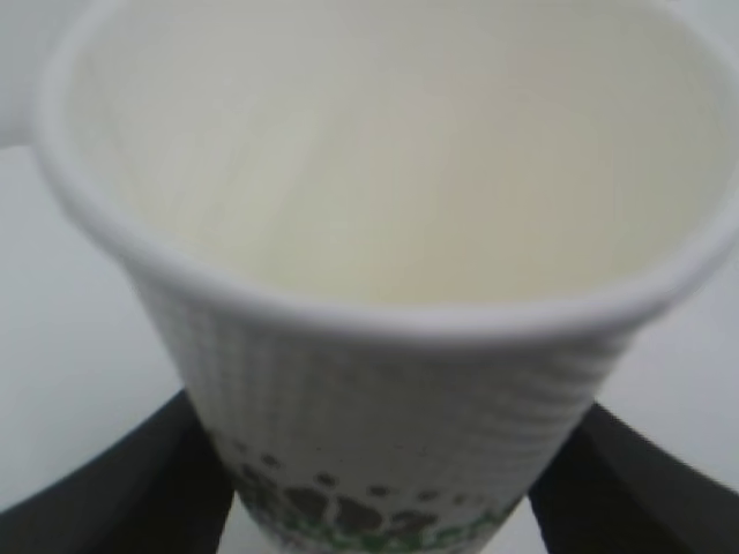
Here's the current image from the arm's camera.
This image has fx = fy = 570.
* **measured depth of the spot at (2, 163):** 293mm
* **the spot at (22, 20) distance from lens:** 299mm
* **the spot at (592, 451) distance from viewpoint:** 82mm
* **the spot at (8, 301) depth:** 219mm
